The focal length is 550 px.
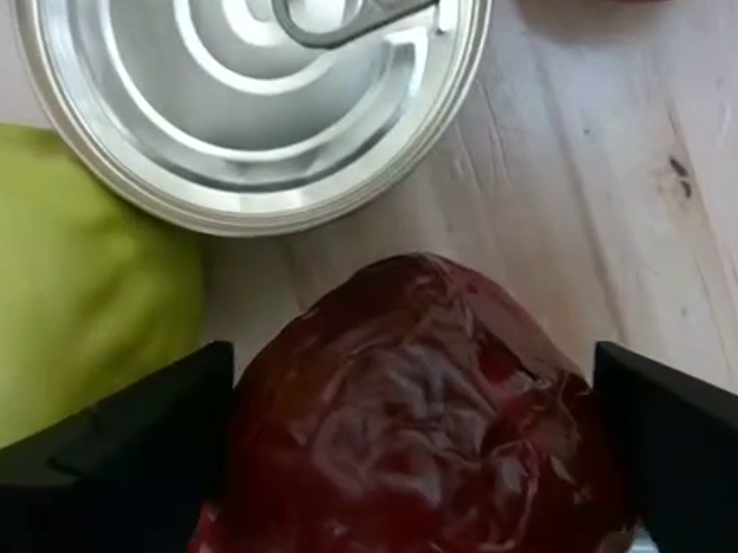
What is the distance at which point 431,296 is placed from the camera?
0.090 meters

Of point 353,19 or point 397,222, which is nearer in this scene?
point 353,19

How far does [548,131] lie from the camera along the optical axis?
136 mm

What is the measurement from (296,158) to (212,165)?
0.016 m

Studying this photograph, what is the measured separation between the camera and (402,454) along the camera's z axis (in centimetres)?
7.7

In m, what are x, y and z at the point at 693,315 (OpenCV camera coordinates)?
(0.083, 0.010, 0.140)

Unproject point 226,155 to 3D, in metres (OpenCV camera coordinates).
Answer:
(-0.027, -0.023, 0.103)

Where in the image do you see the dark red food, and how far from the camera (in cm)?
(411, 421), 7.9 cm

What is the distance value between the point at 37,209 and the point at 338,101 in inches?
2.18

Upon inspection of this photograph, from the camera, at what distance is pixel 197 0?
99 mm

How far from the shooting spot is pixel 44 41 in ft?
0.322

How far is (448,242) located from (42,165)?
0.303 feet

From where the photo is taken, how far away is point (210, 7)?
0.099 m

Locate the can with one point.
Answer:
(251,83)

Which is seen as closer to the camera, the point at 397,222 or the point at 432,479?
the point at 432,479

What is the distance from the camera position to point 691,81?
0.432 feet

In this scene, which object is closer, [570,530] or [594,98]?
[570,530]

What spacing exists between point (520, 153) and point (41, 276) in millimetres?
109

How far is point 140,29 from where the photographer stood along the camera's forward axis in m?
0.099
